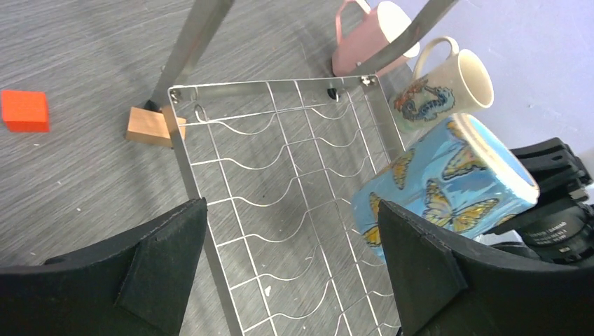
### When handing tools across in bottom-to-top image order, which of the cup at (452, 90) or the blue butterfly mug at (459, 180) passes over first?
The blue butterfly mug

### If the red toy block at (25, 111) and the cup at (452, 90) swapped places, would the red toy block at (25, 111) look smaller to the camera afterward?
Yes

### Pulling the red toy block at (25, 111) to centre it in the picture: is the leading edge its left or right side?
Right

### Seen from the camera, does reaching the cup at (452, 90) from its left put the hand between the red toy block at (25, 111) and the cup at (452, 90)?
Yes

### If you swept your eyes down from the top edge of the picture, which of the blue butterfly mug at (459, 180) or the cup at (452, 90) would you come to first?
The cup

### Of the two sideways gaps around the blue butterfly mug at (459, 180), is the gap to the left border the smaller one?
No

